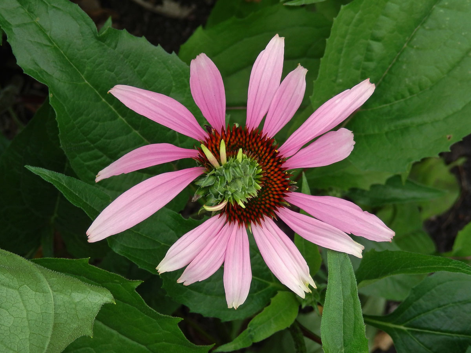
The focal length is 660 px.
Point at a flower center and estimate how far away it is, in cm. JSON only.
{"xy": [242, 175], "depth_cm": 20.4}
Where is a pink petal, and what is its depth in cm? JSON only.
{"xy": [140, 202], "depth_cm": 19.7}
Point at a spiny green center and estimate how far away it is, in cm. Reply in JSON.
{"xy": [229, 181], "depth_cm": 20.2}
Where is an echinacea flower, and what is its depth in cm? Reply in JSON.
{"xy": [244, 175], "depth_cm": 20.7}
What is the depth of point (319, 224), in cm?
20.7
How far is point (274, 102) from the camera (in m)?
0.210
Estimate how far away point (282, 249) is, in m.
0.209
